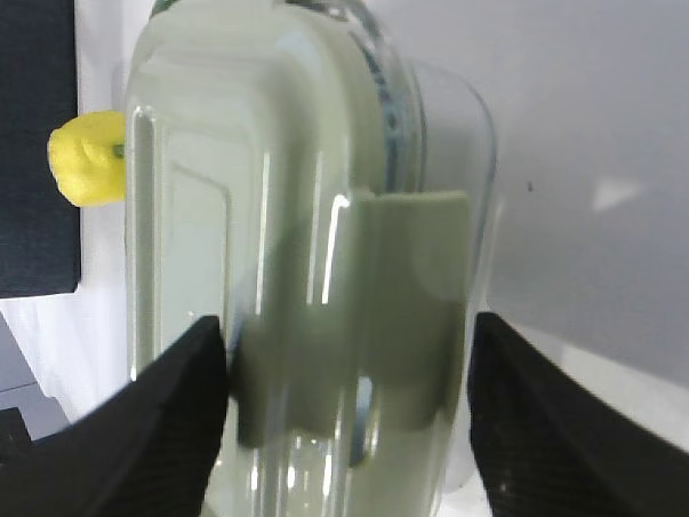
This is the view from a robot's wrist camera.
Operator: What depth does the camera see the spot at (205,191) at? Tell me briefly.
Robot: Maybe 12.2 centimeters.
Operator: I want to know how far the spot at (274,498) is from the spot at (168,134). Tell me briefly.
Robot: Roughly 8.3 centimeters in a straight line.
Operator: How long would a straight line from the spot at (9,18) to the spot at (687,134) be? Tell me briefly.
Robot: 38.2 centimeters
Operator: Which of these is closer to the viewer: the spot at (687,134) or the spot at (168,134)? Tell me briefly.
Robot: The nearer one is the spot at (687,134).
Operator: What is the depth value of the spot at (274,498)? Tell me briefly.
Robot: Its depth is about 11.6 centimeters.
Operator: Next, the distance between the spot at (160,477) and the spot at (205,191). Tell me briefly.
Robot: Around 6.1 centimeters, point to point.
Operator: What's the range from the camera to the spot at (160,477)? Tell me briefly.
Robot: It's roughly 8.0 centimeters from the lens.
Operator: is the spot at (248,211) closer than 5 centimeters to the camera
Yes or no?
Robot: no
